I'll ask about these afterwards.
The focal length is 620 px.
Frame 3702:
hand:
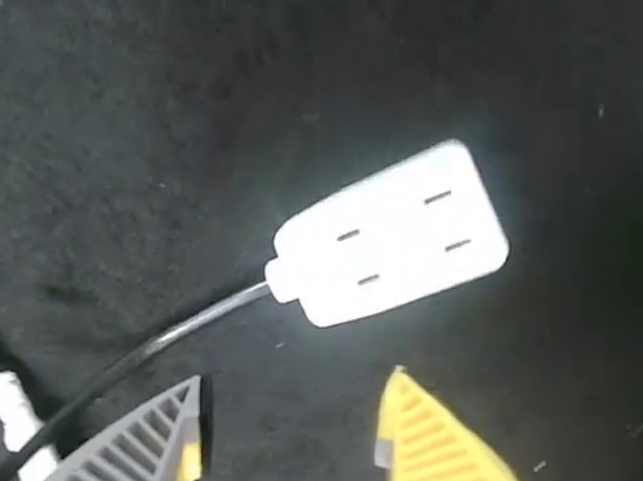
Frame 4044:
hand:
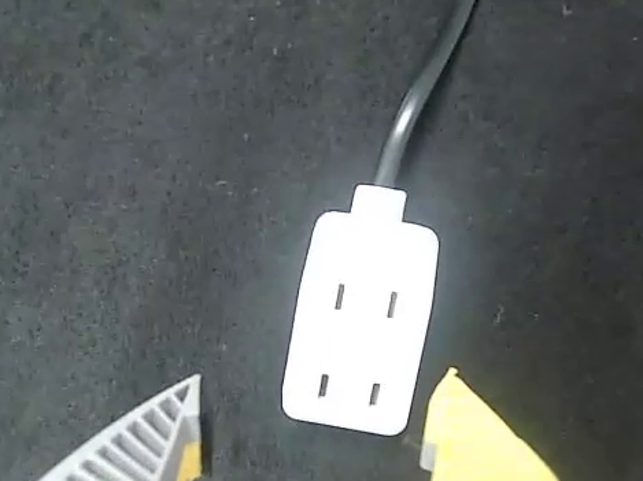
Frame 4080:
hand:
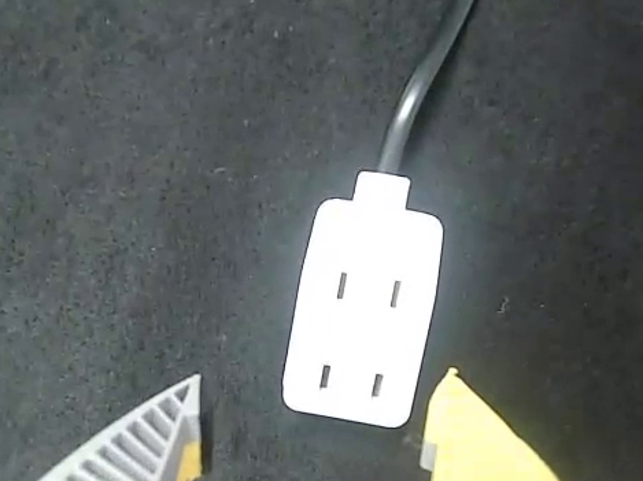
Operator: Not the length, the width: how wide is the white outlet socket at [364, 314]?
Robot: 2.9 centimeters
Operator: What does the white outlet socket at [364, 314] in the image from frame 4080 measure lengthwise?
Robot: 5.6 centimeters
